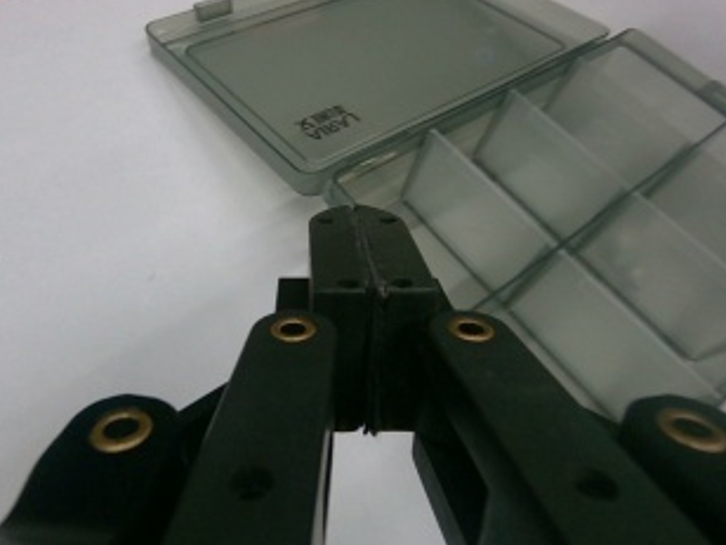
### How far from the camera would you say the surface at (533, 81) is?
9.1 inches

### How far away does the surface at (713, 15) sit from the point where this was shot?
15.3 inches

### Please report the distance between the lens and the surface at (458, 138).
9.3 inches

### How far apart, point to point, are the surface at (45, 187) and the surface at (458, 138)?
7.0 inches

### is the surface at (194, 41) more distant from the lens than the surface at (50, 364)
yes

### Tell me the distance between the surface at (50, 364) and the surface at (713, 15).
18.6 inches

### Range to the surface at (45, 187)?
7.7 inches

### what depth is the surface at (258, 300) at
7.5 inches

